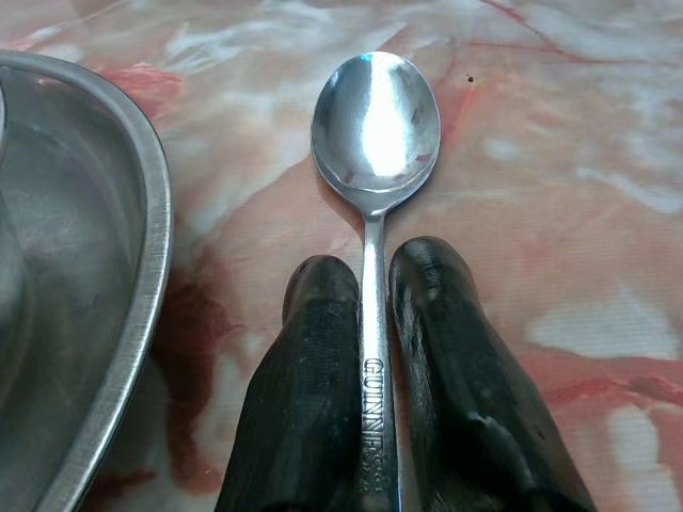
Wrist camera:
Report the depth value at the spoon at (376,127). Measure in inches. Answer in JSON.
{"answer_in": 5.3}

distance the spoon at (376,127) and pixel (350,206)
Measure in inches. Answer in JSON.
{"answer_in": 1.0}

So how far away from us is pixel (350,206) in this picture? Measure in inches. Answer in JSON.
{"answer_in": 5.2}

Give the depth of pixel (636,277) relative to the camera. Measure in inches. Answer in JSON.
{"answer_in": 4.4}

what is distance between pixel (40,201) and pixel (636,277)
Measure in inches. Answer in JSON.
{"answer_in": 6.8}

How much further from the camera does pixel (284,123) appear to be than pixel (72,149)? Measure in inches. Answer in JSON.
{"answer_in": 1.1}

how much deeper in the frame is pixel (624,66) than pixel (396,378)
Measure in inches. Answer in JSON.
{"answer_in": 2.7}

